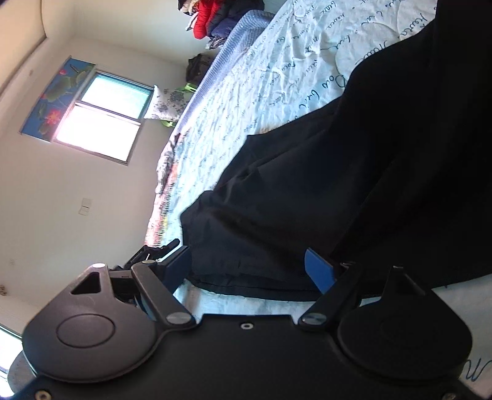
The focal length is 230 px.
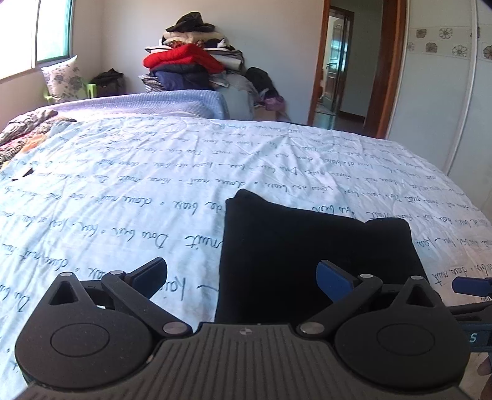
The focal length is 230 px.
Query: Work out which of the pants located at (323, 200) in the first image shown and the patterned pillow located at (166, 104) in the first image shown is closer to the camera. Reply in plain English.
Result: The pants is the nearer one.
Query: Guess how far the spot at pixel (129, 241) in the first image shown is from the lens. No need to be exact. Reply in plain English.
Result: Somewhere near 2.1 m.
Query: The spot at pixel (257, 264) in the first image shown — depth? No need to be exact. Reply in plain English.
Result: Roughly 0.3 m.
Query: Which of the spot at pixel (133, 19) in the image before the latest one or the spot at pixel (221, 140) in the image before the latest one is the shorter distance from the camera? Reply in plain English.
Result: It's the spot at pixel (221, 140) in the image before the latest one.
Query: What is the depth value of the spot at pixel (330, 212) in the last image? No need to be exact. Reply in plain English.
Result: Roughly 0.3 m.
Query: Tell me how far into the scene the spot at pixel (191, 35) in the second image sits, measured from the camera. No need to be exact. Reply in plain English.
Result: Its depth is about 1.7 m.
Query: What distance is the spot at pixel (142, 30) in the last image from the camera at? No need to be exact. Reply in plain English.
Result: Approximately 2.0 m.
